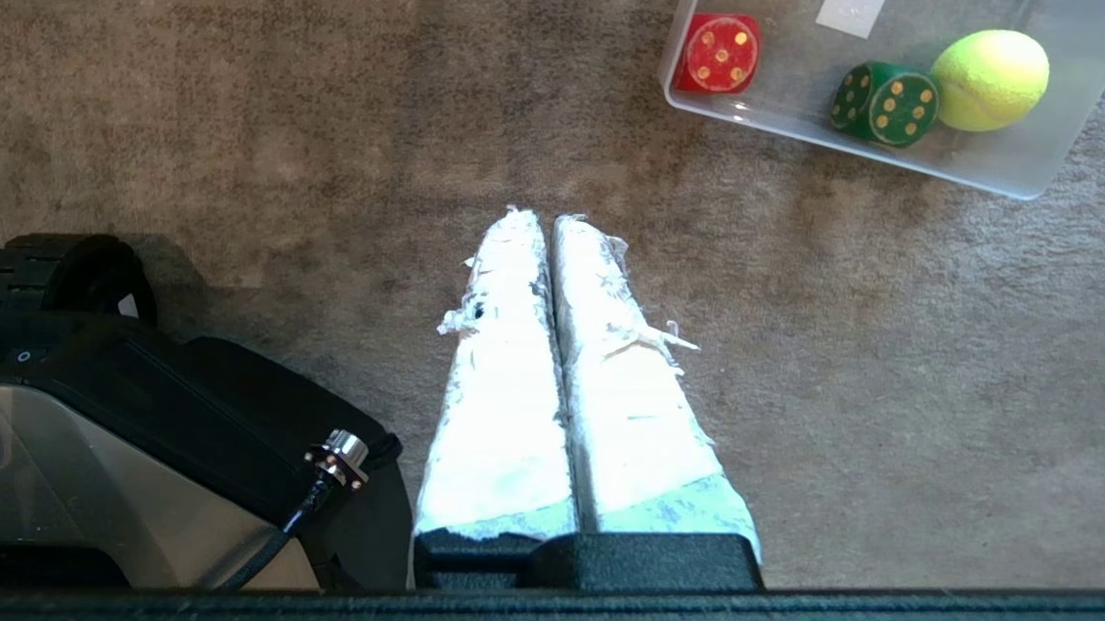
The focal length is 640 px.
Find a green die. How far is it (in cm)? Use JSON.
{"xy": [886, 99], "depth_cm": 41.3}
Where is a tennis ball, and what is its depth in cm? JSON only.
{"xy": [991, 71], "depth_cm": 40.2}
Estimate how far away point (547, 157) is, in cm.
48.5
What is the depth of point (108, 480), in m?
0.31
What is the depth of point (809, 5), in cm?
43.9
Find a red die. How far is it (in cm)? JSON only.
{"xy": [717, 66], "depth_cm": 40.6}
